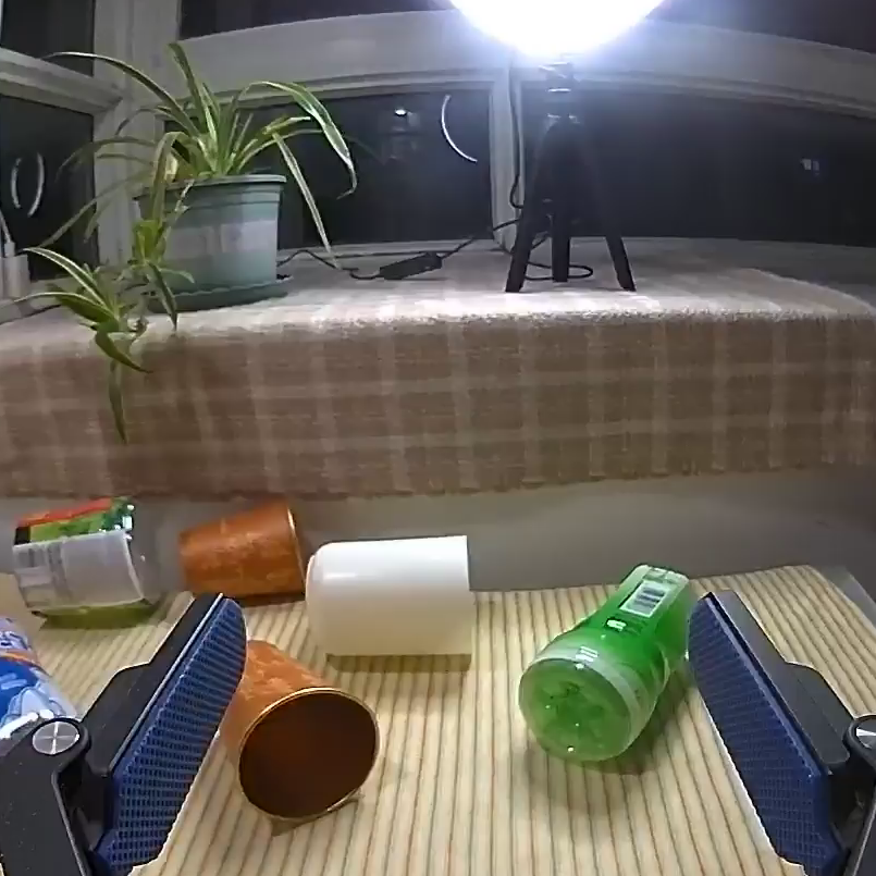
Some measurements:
Question: If the white cup at (373,596) were pushed toward the right edge of the photo, would it get horizontally farther from the green bottle at (591,690)?
[1] no
[2] yes
Answer: 1

Question: If pixel rows were numbered from the bottom of the photo upward, which of the green bottle at (591,690) or the orange cup at (247,557) would sit on a lower-numbered row?
[1] the orange cup
[2] the green bottle
Answer: 2

Question: Sweeping your eyes across this photo in one direction, from which side, right or left, should you start so that the green bottle at (591,690) is seen before the white cup at (373,596)?
[1] left
[2] right
Answer: 2

Question: To slide the orange cup at (247,557) to the horizontal centre of the photo, which way should it move, right or left?
[1] left
[2] right
Answer: 2

